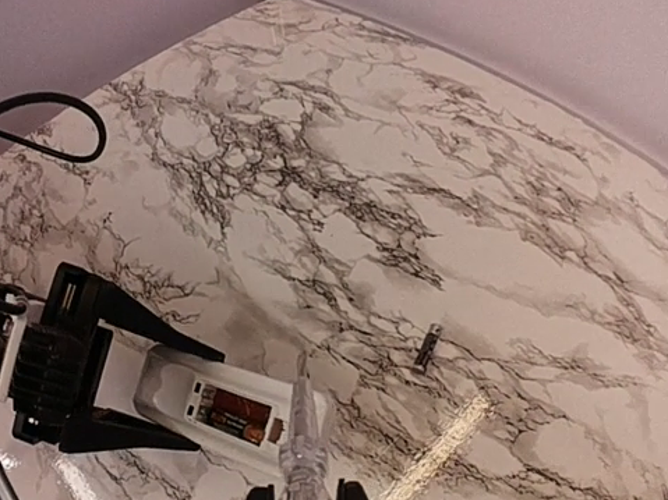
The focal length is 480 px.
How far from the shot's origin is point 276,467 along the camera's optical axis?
0.699 ft

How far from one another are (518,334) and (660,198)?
268 millimetres

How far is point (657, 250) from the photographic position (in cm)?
41.8

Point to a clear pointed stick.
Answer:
(301, 433)

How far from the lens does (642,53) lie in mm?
448

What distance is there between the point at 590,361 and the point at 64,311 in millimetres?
384

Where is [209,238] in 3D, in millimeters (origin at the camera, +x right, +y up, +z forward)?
(-116, 11, 440)

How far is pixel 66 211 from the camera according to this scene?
1.545ft

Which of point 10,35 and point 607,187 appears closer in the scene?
point 607,187

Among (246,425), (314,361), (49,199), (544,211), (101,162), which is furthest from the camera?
(101,162)

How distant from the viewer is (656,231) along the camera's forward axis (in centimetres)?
43.2

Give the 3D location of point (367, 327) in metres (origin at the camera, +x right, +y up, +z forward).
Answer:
(0.027, -0.062, 0.382)

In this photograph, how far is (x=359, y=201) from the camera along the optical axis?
1.516 ft

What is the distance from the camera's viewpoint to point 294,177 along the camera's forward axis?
483 millimetres

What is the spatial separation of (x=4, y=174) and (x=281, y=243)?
1.302ft

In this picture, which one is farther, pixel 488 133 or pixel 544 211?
pixel 488 133

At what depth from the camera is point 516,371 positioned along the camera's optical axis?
0.354m

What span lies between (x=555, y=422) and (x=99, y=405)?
1.073 feet
